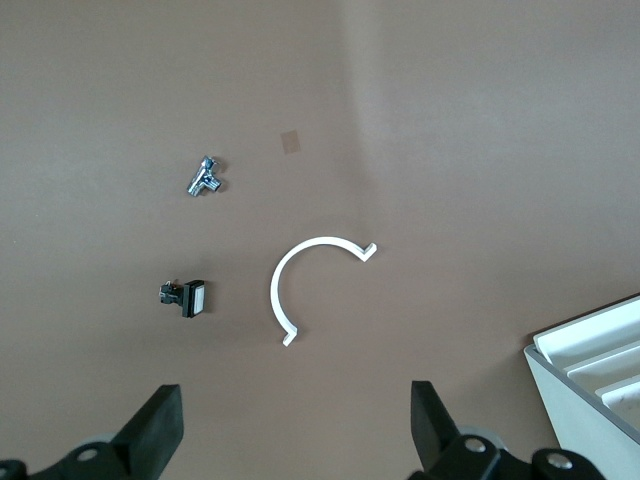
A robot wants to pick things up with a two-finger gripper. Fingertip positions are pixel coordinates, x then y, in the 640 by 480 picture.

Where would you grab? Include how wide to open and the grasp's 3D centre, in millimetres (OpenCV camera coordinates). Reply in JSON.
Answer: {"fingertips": [[193, 269], [200, 322]], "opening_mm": 81, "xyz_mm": [-189, 77, 578]}

